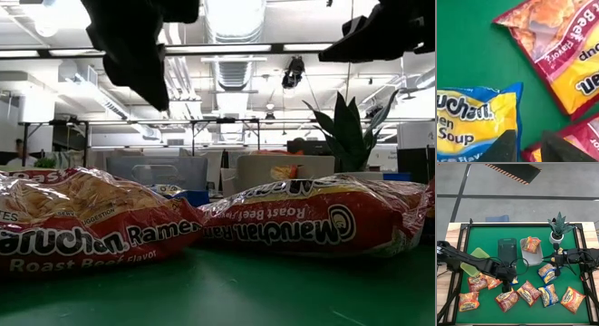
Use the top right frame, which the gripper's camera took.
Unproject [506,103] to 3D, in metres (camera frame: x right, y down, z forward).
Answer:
(-0.009, 0.017, 0.184)

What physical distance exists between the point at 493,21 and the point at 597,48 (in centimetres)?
9.0

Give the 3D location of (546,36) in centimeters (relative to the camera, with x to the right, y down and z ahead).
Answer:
(2.3, -3.6, 20.7)

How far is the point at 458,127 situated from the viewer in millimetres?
174

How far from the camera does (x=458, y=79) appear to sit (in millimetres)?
216

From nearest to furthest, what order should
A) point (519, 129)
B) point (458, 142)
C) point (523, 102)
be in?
point (458, 142)
point (519, 129)
point (523, 102)

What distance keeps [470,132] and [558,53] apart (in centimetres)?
9.5

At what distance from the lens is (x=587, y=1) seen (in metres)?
0.205

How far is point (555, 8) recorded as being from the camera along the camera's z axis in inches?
8.11

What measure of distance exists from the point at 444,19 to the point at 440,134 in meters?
0.108

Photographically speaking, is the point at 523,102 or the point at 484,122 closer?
the point at 484,122

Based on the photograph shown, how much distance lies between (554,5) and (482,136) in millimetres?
119

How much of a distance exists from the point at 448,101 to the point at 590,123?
0.114m

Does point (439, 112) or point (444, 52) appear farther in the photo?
point (444, 52)

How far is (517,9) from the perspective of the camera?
21.8 cm

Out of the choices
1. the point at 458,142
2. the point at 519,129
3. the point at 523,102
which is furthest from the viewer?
the point at 523,102

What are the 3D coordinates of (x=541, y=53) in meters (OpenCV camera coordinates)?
(0.019, -0.022, 0.209)

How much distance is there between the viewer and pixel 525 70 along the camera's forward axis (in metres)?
0.226

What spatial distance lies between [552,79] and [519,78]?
32 millimetres

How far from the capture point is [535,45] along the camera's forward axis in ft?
0.689

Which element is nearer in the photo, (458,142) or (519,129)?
(458,142)

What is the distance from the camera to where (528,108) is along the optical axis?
0.220 m

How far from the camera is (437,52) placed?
217 mm
